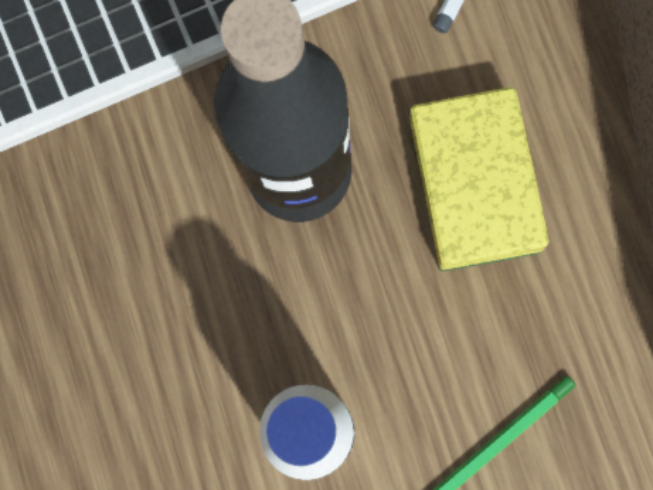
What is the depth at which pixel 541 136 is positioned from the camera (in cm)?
65.5

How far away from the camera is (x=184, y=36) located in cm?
65.7

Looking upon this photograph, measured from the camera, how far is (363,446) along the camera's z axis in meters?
0.630

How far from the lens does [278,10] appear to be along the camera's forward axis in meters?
0.430

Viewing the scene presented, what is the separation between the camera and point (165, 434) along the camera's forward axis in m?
0.635

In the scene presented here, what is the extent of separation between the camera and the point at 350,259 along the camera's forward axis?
2.123ft

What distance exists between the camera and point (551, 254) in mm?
644
